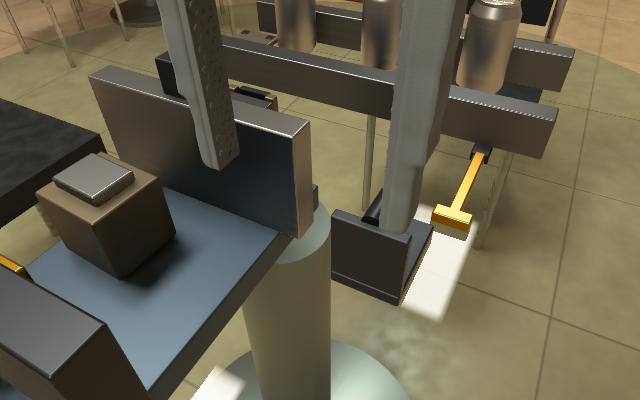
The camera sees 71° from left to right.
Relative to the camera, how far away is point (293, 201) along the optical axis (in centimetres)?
34.3

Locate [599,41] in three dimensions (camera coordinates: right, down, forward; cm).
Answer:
(156.5, -88.8, 252.1)

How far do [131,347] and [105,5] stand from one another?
340.7 cm

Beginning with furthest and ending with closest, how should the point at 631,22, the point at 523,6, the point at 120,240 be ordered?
the point at 631,22
the point at 523,6
the point at 120,240

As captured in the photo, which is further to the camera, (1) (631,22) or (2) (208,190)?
(1) (631,22)

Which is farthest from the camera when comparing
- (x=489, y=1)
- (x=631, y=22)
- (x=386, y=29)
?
(x=631, y=22)

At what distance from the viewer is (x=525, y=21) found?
1311 mm

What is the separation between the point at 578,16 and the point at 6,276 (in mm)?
3339

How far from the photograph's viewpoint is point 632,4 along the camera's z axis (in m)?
2.937

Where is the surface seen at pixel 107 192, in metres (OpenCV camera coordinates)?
(-0.148, -0.005, 0.314)

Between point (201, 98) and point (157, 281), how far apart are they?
200mm

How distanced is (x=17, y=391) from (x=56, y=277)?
90mm

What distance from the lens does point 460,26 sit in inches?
5.22

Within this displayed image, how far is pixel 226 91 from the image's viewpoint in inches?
7.84

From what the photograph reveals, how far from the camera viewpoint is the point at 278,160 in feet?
1.060

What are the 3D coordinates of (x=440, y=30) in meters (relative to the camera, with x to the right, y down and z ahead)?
(0.033, -0.046, 0.123)

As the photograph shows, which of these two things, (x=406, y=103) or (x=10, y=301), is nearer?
(x=406, y=103)

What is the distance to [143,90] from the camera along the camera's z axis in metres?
0.354

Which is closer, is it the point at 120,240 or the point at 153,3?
the point at 120,240

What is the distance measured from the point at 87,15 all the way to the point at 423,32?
3426 millimetres

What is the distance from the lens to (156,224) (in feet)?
1.159

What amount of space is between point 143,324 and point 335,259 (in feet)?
0.482

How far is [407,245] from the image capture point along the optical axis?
1.003 ft
